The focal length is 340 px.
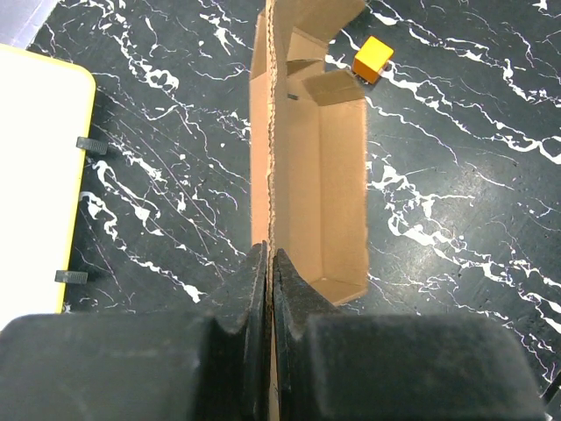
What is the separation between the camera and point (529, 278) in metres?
0.340

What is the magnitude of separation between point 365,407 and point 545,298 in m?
0.410

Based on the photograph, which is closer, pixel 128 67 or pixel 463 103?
pixel 463 103

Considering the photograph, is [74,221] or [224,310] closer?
[224,310]

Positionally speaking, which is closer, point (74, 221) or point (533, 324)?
point (533, 324)

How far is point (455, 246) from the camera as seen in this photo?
35.1 cm

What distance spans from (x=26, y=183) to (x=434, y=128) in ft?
1.430

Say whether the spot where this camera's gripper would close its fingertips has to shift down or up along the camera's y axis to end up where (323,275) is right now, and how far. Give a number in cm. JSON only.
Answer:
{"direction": "down", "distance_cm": 4.1}

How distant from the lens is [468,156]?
355 mm

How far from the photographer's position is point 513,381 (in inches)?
1.17

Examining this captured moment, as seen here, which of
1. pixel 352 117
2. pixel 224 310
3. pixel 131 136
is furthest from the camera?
pixel 131 136

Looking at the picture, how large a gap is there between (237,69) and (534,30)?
31.6cm

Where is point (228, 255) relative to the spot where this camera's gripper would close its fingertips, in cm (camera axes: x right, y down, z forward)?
(-4.9, 2.8, 23.1)

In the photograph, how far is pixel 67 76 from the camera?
0.376 meters

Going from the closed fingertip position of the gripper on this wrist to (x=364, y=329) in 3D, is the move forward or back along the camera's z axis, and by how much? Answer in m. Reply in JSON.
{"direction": "back", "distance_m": 0.116}

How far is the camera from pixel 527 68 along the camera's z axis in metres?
0.353

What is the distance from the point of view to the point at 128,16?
1.364 ft

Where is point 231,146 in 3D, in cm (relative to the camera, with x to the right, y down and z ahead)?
(-4.8, -7.5, 38.8)

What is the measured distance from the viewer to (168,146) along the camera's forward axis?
0.398m

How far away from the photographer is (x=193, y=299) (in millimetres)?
382

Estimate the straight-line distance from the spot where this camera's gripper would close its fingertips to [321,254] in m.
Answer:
0.187

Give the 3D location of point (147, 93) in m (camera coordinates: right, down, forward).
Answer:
(-0.150, -0.142, 0.406)

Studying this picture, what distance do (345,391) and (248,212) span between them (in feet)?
1.159

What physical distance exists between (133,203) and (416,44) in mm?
362

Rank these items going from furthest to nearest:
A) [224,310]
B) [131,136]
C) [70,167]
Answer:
[131,136] > [70,167] > [224,310]

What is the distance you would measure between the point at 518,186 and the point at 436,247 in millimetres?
103

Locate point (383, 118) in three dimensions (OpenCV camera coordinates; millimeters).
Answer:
(118, -101, 368)
